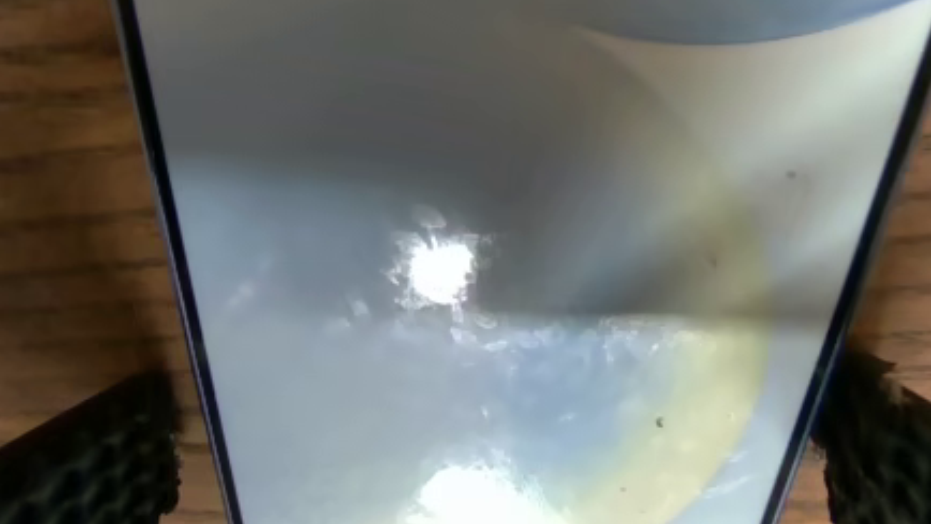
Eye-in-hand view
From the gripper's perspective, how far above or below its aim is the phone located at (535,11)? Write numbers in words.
six centimetres up
